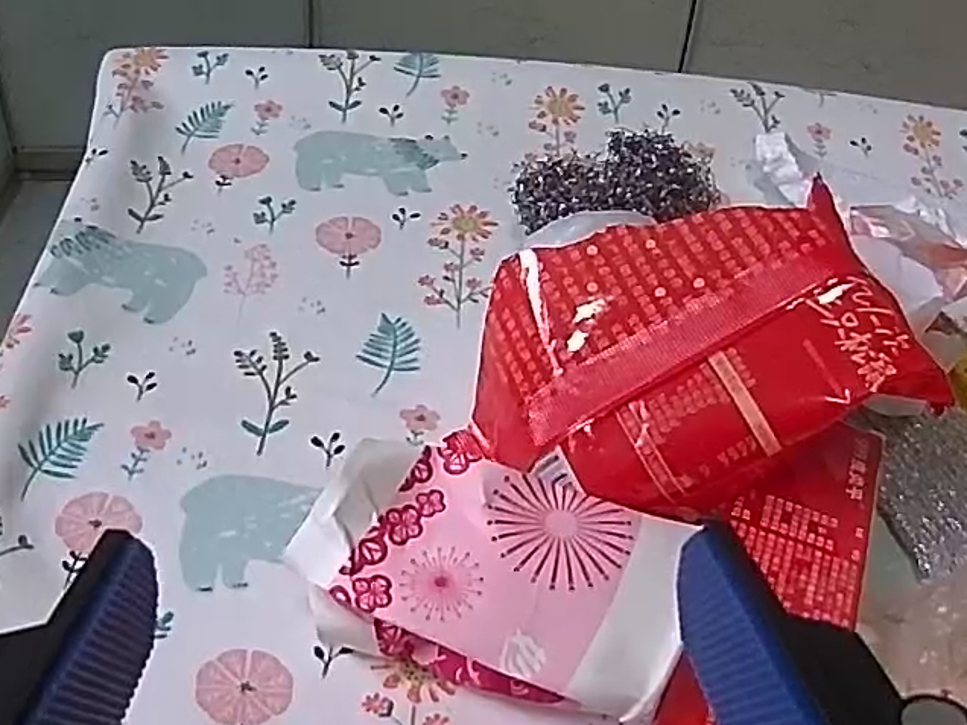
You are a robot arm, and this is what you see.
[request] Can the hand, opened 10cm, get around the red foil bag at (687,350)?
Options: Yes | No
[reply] Yes
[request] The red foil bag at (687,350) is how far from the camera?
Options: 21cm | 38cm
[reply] 21cm
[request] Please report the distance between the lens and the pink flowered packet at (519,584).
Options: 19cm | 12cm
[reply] 19cm
